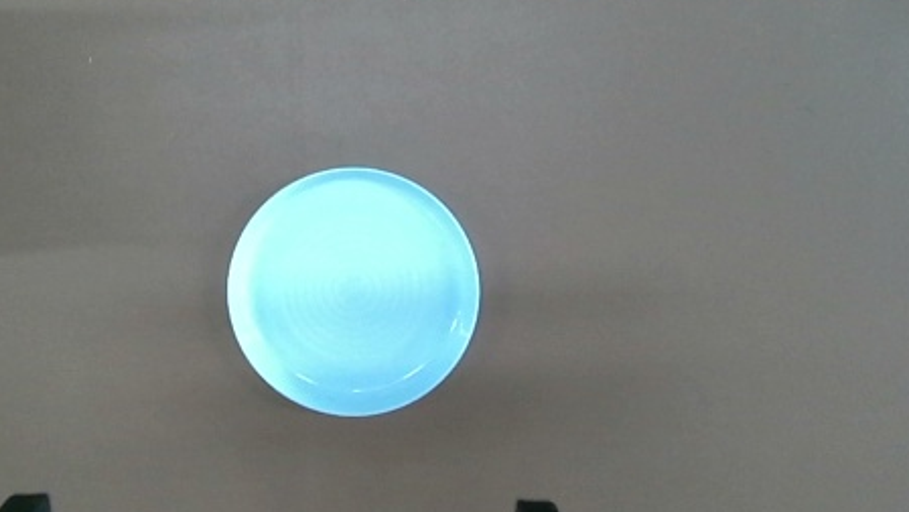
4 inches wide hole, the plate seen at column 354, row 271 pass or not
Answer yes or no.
No

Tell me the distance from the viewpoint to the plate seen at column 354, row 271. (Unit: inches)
Around 23 inches

